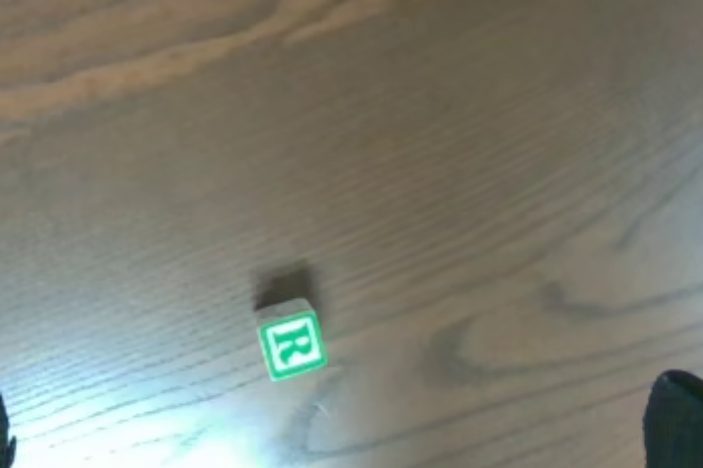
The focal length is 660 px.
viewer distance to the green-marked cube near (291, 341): 0.331 meters.
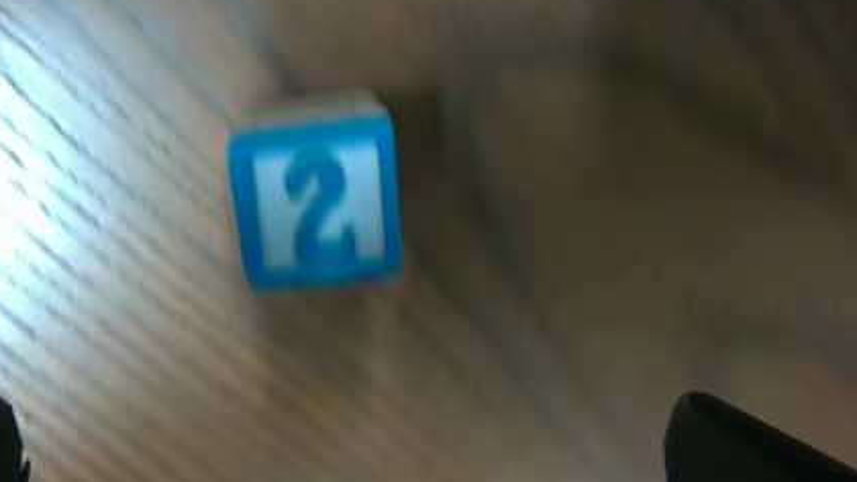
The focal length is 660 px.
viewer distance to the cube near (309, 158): 0.119 meters.
